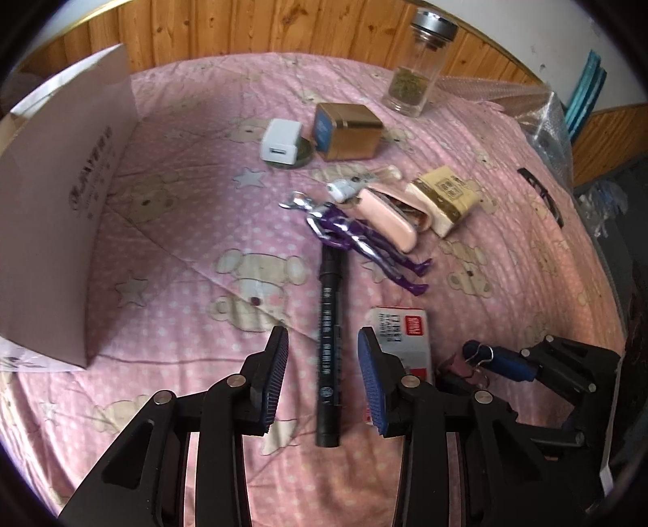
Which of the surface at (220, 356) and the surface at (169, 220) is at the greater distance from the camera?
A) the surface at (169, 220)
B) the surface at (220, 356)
A)
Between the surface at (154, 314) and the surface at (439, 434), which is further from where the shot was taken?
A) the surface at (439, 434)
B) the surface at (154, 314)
B)
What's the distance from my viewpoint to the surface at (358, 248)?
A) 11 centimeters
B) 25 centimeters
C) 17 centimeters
C)
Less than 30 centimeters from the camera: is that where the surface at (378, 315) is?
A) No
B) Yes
B)
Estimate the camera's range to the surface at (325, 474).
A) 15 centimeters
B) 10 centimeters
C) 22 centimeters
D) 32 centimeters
B)
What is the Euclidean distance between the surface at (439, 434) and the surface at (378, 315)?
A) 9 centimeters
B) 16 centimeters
A)
